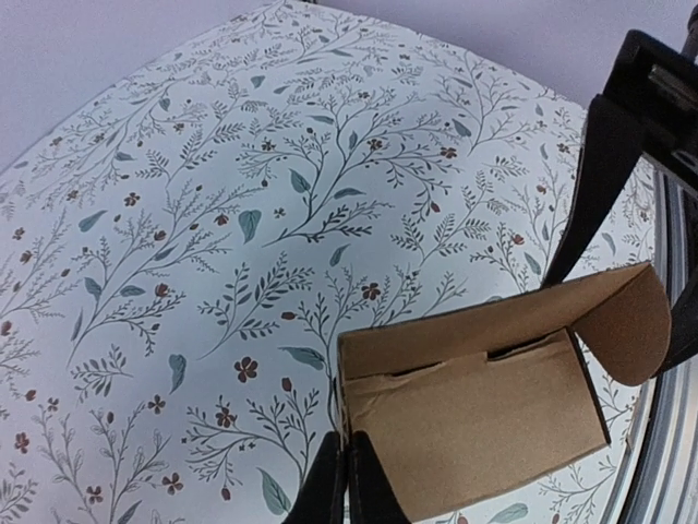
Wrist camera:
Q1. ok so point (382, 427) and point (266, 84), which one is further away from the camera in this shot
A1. Point (266, 84)

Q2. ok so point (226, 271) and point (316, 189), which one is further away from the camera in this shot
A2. Point (316, 189)

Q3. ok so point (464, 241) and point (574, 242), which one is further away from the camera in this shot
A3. Point (464, 241)

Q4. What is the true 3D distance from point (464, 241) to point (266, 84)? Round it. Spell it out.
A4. Thirty centimetres

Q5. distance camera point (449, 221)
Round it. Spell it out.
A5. Thirty-one centimetres

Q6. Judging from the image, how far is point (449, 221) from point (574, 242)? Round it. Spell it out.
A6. Twenty centimetres

